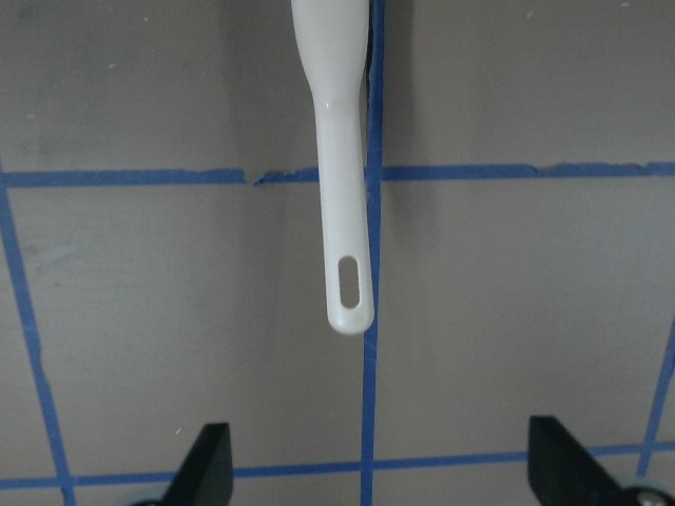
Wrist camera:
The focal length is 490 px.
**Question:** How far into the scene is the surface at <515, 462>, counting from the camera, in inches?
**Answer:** 16.1

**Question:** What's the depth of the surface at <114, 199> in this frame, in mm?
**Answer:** 314

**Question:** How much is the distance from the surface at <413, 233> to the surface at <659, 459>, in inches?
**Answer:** 12.1

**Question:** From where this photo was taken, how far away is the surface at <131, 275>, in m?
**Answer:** 0.332

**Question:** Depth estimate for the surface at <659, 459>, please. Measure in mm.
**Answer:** 420

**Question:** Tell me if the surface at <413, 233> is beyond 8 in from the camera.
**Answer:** yes

